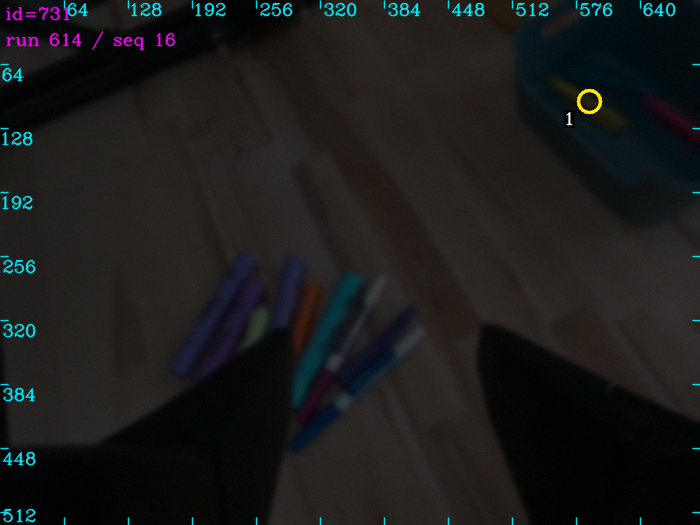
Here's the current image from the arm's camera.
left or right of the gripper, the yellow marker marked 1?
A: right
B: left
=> A
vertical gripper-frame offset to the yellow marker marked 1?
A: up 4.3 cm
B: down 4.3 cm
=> A
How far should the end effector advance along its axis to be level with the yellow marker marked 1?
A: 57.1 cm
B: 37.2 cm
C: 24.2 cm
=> B
